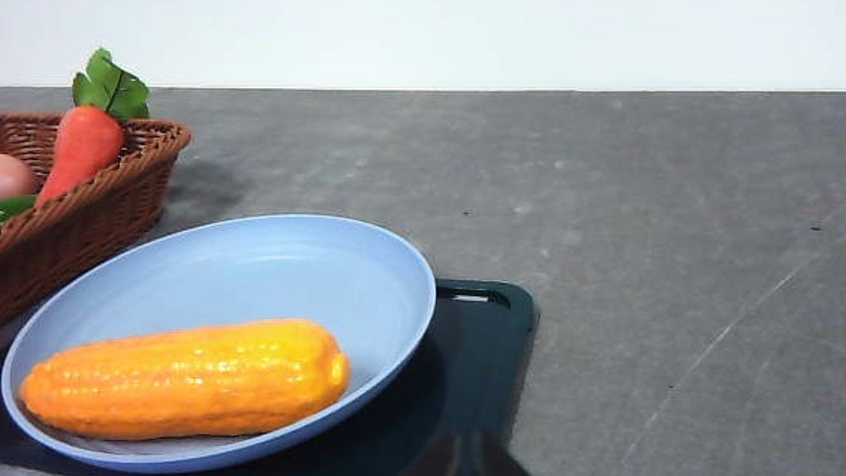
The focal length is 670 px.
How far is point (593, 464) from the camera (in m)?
0.277
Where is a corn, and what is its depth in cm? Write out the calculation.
Location: (186, 377)
Opposite edges: (22, 402), (349, 367)
Size in pixels = √((349 − 22)² + (402 − 367)²) = 329 px
Real size ≈ 13.6 cm
Distance = focal length × real size ÷ size in pixels = 670 × 13.6 ÷ 329 = 27.7 cm
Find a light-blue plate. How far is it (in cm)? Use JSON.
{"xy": [301, 268], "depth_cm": 40.5}
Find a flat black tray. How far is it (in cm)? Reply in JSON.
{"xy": [472, 364], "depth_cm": 33.3}
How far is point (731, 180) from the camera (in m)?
0.504
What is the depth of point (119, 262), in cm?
38.3
